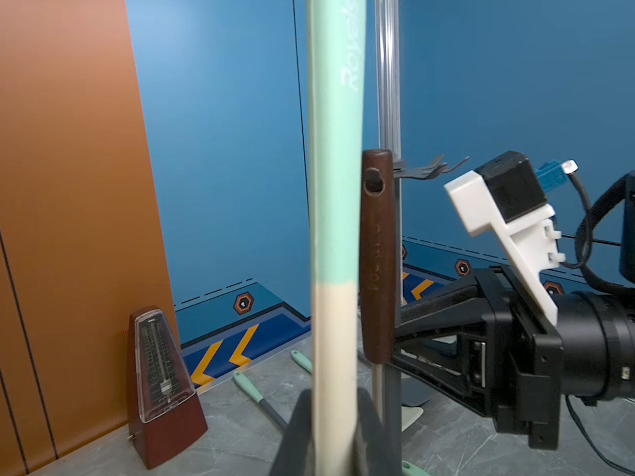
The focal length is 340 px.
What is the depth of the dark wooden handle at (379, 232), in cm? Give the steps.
True size ≈ 11.4 cm
Edges: (379, 149), (379, 363)
Apparent size = 363 − 149 = 214 px
Distance = focal length × true size ÷ apparent size = 340 × 11.4 ÷ 214 = 18.1 cm
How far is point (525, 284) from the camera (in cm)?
19.4
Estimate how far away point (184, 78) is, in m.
0.60
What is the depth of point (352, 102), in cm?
5.9
